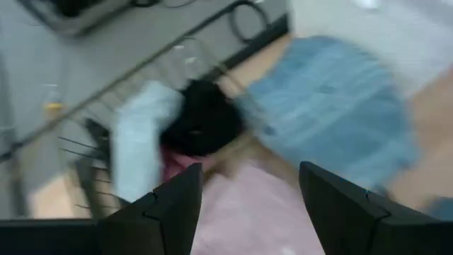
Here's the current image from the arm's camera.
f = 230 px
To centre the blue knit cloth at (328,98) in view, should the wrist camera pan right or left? Right.
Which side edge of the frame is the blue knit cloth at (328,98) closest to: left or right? Right.
